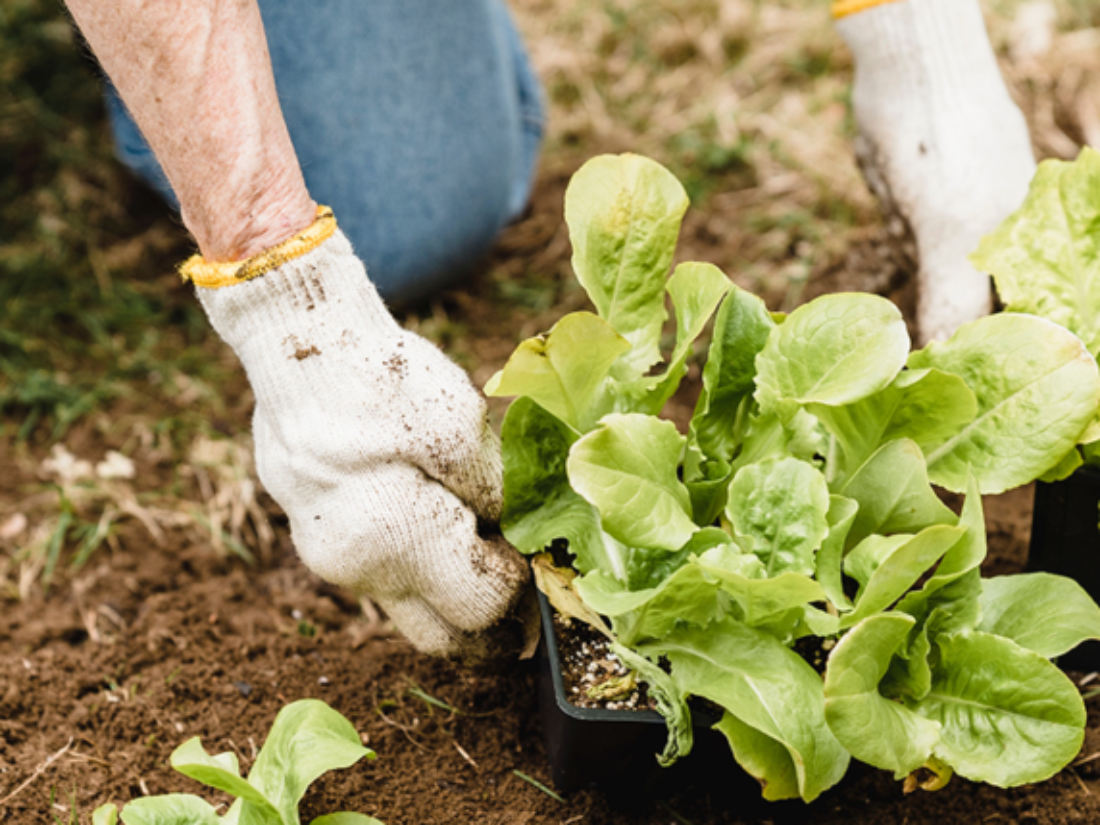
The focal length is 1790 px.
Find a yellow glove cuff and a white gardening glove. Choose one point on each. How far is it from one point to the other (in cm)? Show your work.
Yellow glove cuff: at (262, 260), depth ≈ 64.9 cm
White gardening glove: at (368, 441), depth ≈ 64.9 cm
Offset in the image plane ≈ 7.6 cm
Depth offset = 64.9 − 64.9 = 0.0 cm
Total distance = √(offset in the image plane² + depth offset²) = √(7.6² + 0.0²) = 7.6 cm
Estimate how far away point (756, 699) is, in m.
0.597
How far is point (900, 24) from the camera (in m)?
0.827
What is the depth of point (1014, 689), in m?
0.618
